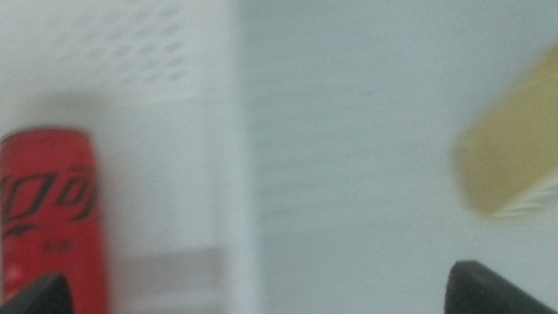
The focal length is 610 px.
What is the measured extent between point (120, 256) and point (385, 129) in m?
0.19

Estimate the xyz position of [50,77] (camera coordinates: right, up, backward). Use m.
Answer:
(-0.137, 0.048, -0.357)

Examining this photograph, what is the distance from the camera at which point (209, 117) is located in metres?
0.39

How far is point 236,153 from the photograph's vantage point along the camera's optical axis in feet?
0.84

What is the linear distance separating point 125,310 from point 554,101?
24.5cm

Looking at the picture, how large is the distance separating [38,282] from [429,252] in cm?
30.6

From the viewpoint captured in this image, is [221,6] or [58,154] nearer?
[221,6]

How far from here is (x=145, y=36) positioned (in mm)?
335

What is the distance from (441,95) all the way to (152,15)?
20.5 centimetres

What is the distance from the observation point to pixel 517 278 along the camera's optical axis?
1.236ft

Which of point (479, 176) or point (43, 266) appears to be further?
point (479, 176)

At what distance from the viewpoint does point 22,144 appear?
311 mm

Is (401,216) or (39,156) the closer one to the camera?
(39,156)

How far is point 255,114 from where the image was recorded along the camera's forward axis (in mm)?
403

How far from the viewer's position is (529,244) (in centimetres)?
38.4

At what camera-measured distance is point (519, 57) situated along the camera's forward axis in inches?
16.98

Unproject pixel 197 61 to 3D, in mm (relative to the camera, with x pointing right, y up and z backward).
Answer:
(-48, 57, -360)
